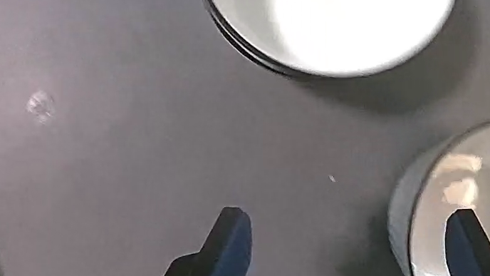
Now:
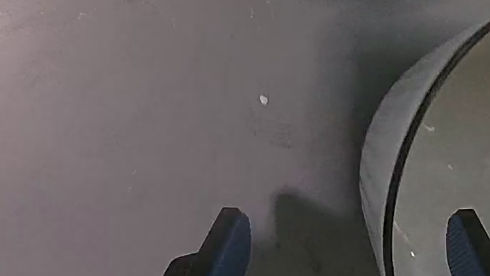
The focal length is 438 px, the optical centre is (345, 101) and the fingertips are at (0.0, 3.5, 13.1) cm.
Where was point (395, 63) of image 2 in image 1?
[410, 153]
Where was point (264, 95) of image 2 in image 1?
[332, 176]
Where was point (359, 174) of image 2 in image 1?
[387, 220]
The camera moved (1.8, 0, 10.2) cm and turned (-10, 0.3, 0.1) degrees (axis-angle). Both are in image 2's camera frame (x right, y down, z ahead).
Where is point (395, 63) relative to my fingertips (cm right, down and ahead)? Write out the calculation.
Match in image 1: (410, 153)
Lens distortion: too large to triangulate
Depth ≈ 14.1 cm
Right of the camera = (x - centre x) * depth / focal length = (395 - 345) * 14.1 / 438 = 1.6 cm
Down from the camera = (y - centre y) * depth / focal length = (63 - 101) * 14.1 / 438 = -1.2 cm
Offset = (right, down, depth) - fingertips = (1.6, -1.2, 14.1) - (0.0, 3.5, 13.1) = (1.6, -4.7, 1.0) cm
If I closed now, would that point be between the fingertips? no
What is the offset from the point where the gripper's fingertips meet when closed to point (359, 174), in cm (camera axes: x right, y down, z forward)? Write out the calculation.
Match in image 1: (387, 220)
Lens distortion: too large to triangulate
Depth ≈ 13.7 cm
Right of the camera = (x - centre x) * depth / focal length = (359 - 345) * 13.7 / 438 = 0.4 cm
Down from the camera = (y - centre y) * depth / focal length = (174 - 101) * 13.7 / 438 = 2.3 cm
Offset = (right, down, depth) - fingertips = (0.4, 2.3, 13.7) - (0.0, 3.5, 13.1) = (0.4, -1.2, 0.6) cm
If I closed now, would that point be between the fingertips? maybe
